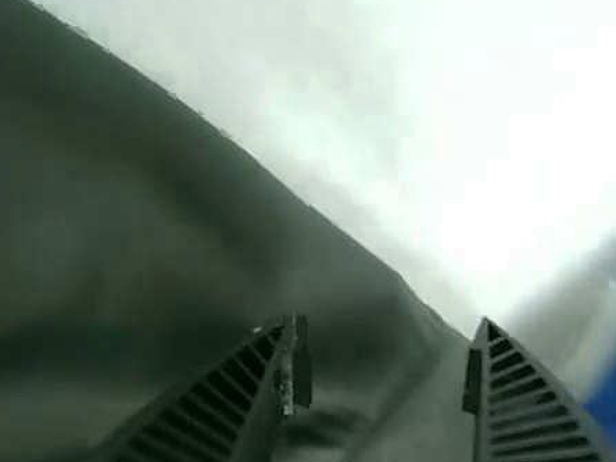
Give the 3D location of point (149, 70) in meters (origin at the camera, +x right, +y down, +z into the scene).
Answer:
(-0.035, -0.036, 0.142)

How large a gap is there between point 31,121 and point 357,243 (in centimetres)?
7.7

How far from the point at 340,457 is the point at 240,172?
0.076 m

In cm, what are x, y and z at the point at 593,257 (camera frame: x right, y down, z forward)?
(7.2, 0.7, 15.4)

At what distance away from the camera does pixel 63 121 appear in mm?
140

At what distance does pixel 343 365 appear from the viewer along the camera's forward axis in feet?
0.499

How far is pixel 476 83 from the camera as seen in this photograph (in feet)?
0.471

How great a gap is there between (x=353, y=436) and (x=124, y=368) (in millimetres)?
59

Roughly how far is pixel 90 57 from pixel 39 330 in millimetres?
64

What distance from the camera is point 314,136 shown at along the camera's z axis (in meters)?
0.147

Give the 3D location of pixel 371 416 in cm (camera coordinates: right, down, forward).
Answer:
(1.6, 4.7, 15.5)

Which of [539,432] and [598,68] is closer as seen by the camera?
[539,432]

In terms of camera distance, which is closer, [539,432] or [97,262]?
[539,432]

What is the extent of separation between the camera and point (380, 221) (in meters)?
0.152

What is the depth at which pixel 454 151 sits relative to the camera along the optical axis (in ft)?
0.483

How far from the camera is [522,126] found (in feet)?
0.479

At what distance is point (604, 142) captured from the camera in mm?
147

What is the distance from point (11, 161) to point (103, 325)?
0.138 ft

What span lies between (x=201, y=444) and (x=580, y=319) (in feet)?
0.354

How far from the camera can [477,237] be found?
153 millimetres
